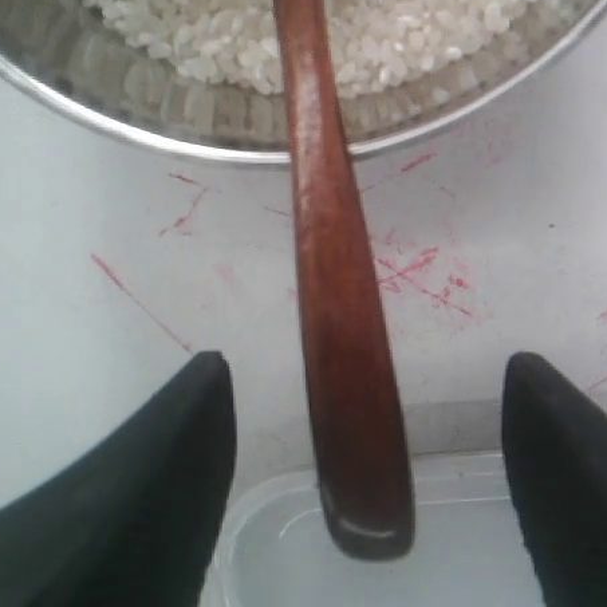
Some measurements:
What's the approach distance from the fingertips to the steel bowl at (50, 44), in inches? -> Approximately 0.7 inches.
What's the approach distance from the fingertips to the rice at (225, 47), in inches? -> Approximately 1.4 inches.
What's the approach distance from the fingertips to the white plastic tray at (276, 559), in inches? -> Approximately 2.1 inches.
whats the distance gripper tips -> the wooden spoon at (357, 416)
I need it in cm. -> Looks like 2.1 centimeters.
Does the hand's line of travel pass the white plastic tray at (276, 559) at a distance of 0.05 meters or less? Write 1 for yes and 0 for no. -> 0
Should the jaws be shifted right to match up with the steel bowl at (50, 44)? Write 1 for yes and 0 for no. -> 0
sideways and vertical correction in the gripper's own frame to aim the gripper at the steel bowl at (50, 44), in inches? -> Move the gripper 2.1 inches to the left and 2.6 inches up.
